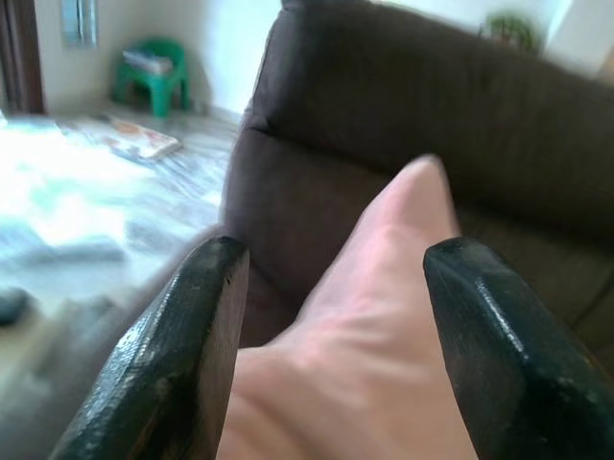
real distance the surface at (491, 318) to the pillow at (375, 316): 19.8 centimeters
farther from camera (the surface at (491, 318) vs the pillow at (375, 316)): the pillow at (375, 316)
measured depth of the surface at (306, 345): 23.1 centimeters
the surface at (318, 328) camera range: 26.2 centimeters
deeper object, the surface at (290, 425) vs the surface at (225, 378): the surface at (290, 425)
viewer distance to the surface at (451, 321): 8.5 centimeters
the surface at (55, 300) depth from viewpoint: 77.7 centimeters
